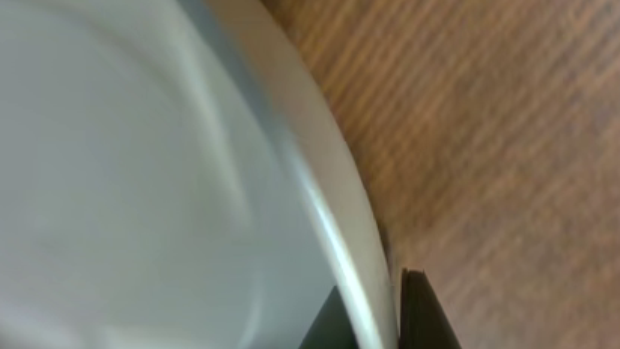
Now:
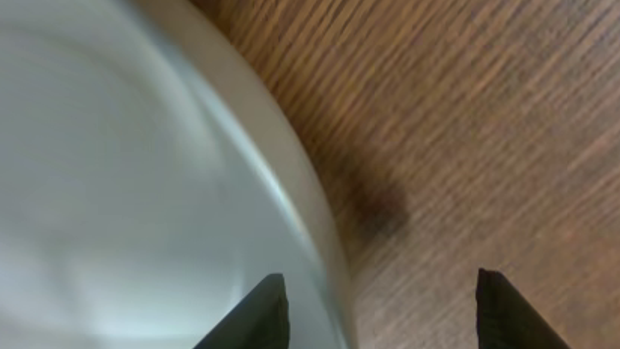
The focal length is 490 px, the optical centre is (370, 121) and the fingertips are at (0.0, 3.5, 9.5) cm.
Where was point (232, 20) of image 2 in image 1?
[294, 12]
